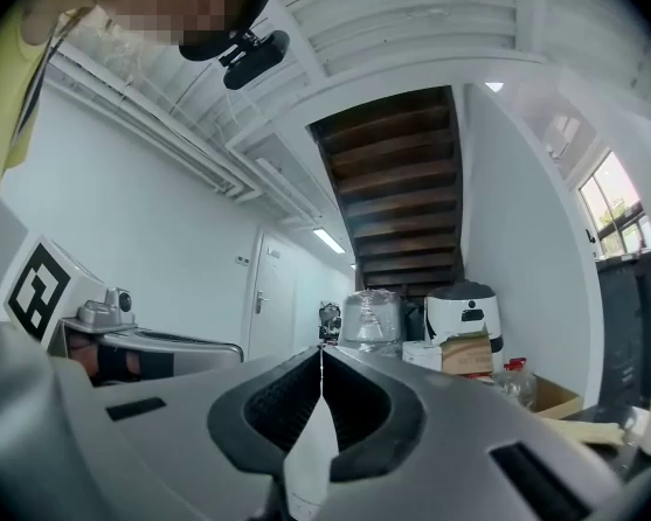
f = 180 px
Is pixel 434,157 in front of pixel 279,266, as seen from the camera? (Y/N) Y
Is the camera more than 3 metres away from pixel 326,313? (Y/N) Y
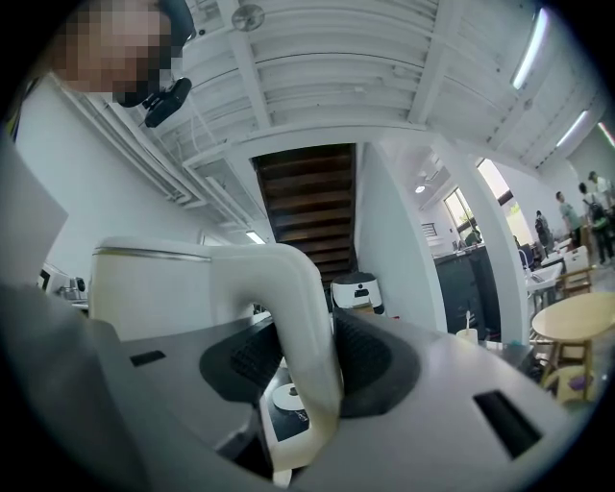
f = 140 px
Is pixel 190,205 in front of pixel 266,239, as seen from the camera? (Y/N) Y
Is the camera more than 3 metres away from pixel 237,166? (Y/N) N
